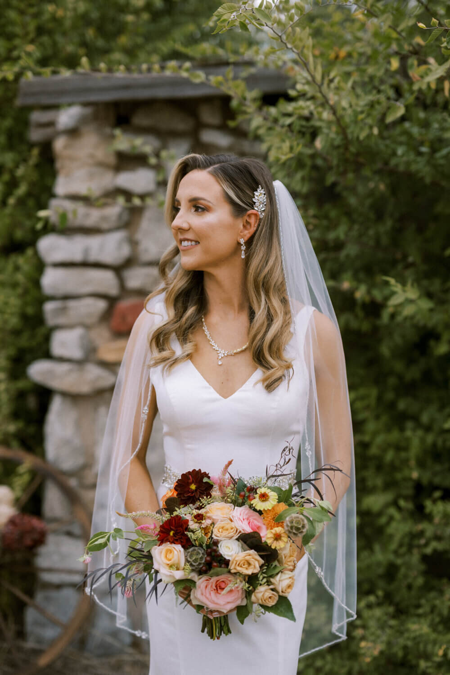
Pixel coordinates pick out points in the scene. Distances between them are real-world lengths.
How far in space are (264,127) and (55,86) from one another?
131 centimetres

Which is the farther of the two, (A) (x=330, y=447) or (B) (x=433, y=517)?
(B) (x=433, y=517)

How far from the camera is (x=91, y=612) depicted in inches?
136

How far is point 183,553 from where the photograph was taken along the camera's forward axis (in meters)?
1.48

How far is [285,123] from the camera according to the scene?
101 inches

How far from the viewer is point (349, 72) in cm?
281

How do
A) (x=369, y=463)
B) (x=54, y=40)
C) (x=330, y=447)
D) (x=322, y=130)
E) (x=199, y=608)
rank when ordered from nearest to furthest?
(x=199, y=608) → (x=330, y=447) → (x=322, y=130) → (x=369, y=463) → (x=54, y=40)

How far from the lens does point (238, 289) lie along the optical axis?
2158 mm

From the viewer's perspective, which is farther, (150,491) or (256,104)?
(256,104)

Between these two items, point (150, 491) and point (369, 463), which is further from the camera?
point (369, 463)

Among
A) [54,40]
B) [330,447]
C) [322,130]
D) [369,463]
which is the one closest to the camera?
[330,447]

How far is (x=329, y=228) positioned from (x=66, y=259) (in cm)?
152

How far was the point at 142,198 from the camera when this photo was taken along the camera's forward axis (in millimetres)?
3506

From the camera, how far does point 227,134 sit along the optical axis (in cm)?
349

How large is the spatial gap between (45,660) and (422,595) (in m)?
1.96

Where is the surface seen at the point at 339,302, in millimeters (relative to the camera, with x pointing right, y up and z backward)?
(604, 187, -3180)

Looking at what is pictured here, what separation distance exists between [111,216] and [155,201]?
269mm

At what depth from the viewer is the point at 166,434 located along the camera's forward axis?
7.05ft

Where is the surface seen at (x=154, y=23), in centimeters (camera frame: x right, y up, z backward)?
(-58, 259, -495)

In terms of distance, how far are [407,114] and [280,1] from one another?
0.95m

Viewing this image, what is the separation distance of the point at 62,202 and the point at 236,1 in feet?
4.74

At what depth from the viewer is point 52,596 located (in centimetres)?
353

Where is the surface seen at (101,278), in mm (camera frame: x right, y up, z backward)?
(-715, 342, -3475)
